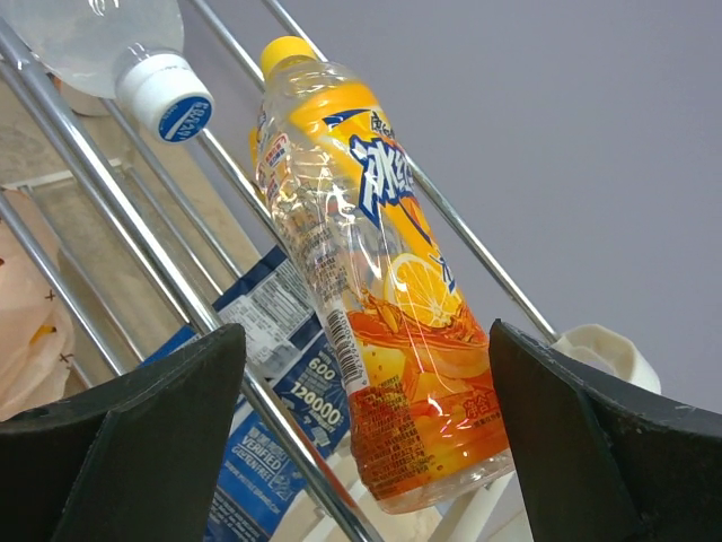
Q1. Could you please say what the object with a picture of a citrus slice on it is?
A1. A plastic drink bottle

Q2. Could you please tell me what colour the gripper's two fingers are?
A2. Black

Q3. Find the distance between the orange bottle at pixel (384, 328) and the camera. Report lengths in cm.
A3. 15.2 centimeters

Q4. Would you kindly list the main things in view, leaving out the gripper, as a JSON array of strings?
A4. ["drink bottle with an orange and yellow label", "clear bottle with a white cap", "metal rack", "blue and white printed packaging", "pale pinkish crumpled item", "grey wall"]

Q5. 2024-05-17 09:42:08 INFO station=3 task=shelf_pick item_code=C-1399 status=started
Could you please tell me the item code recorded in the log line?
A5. The item code recorded in the log line is C-1399.

